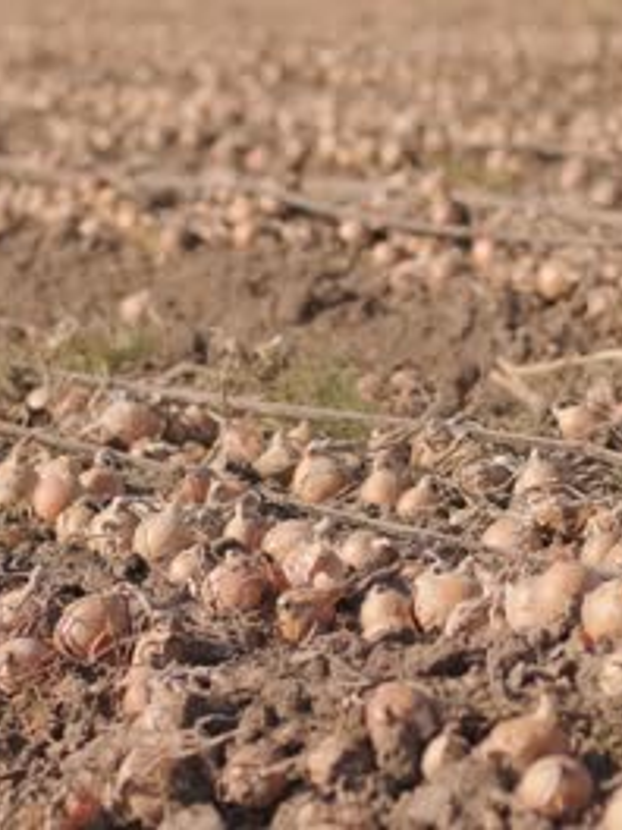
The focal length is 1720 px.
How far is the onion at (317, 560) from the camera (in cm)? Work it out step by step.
Edge pixels: (279, 565), (346, 565)
True span ≈ 12.4 cm
Span in the image = 346 - 279 = 67 px
Depth = focal length × true span / span in the image = 1720 × 12.4 / 67 = 318.3 cm
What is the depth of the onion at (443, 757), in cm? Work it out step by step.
Edge pixels: (419, 767), (464, 737)
True span ≈ 8.2 cm
Span in the image = √((464 - 419)² + (767 - 737)²) = 54 px
Depth = focal length × true span / span in the image = 1720 × 8.2 / 54 = 261.2 cm
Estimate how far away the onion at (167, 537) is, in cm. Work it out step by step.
Edge pixels: (134, 553), (189, 516)
True span ≈ 13.1 cm
Span in the image = √((189 - 134)² + (553 - 516)²) = 66 px
Depth = focal length × true span / span in the image = 1720 × 13.1 / 66 = 341.4 cm
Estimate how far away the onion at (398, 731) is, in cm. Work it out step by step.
Edge pixels: (403, 680), (403, 783)
True span ≈ 15.8 cm
Span in the image = 783 - 680 = 103 px
Depth = focal length × true span / span in the image = 1720 × 15.8 / 103 = 263.8 cm
